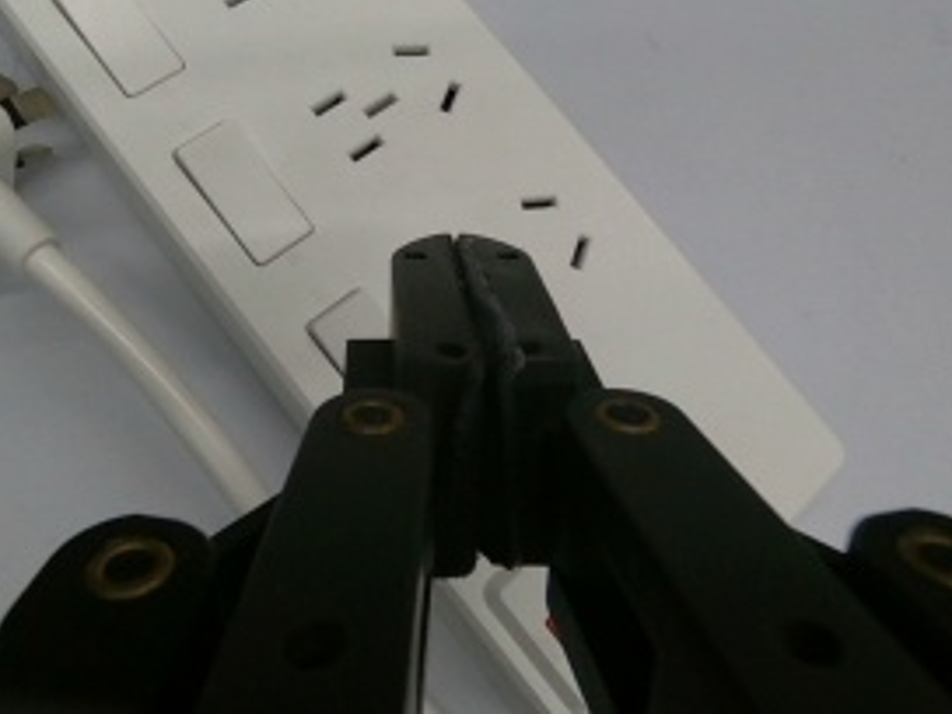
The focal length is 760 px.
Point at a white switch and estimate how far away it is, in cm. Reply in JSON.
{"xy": [99, 8], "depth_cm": 15.8}
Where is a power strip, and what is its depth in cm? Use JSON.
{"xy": [313, 110], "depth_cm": 16.1}
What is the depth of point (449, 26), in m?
0.173
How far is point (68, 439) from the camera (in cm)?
15.7
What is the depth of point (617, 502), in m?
0.064
